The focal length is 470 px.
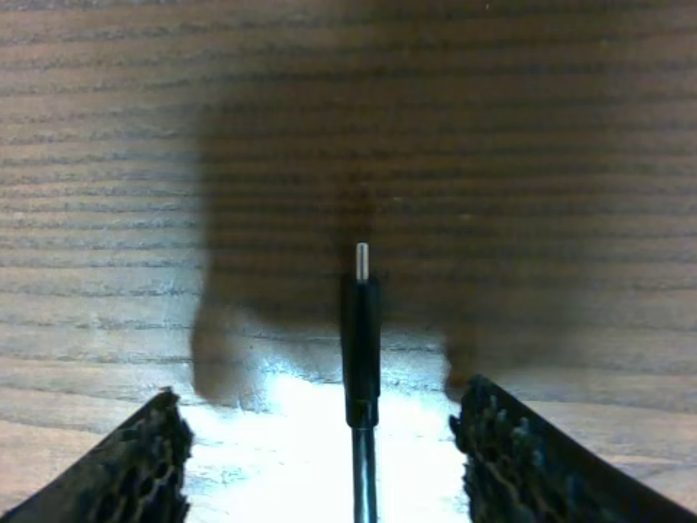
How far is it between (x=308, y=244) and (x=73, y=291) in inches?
2.08

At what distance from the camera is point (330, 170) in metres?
0.09

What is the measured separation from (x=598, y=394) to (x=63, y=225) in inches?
4.61

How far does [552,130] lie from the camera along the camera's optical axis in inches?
3.43

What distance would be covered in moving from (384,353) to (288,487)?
0.136ft

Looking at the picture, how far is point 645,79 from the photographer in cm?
8.5

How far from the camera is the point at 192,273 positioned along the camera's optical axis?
0.314ft

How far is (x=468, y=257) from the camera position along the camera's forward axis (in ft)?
0.31

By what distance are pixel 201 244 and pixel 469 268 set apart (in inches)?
2.12

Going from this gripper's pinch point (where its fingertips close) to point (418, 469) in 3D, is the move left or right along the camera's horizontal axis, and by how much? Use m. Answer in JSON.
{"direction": "right", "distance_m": 0.024}

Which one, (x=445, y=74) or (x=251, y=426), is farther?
(x=251, y=426)

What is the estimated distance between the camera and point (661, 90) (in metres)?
0.09

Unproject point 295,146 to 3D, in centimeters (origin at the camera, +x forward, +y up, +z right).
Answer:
(8.8, 2.2, -1.0)

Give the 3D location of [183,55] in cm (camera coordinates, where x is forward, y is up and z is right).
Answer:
(8.4, 3.8, -3.0)

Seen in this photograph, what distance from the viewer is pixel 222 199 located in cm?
9.1

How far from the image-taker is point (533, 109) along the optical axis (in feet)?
0.28

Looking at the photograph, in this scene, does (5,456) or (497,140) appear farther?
(5,456)

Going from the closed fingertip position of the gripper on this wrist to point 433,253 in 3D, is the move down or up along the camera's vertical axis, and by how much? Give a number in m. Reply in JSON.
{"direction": "up", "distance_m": 0.036}

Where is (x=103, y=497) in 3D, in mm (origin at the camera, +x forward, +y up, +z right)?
(59, -31, -32)

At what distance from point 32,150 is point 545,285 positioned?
0.346ft

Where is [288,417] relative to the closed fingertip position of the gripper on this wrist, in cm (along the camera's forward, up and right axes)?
(1.0, -0.1, -0.5)

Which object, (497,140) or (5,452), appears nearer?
(497,140)

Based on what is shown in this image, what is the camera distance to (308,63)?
0.08 metres

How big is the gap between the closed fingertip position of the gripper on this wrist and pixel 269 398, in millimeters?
14

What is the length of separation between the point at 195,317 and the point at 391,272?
0.139ft
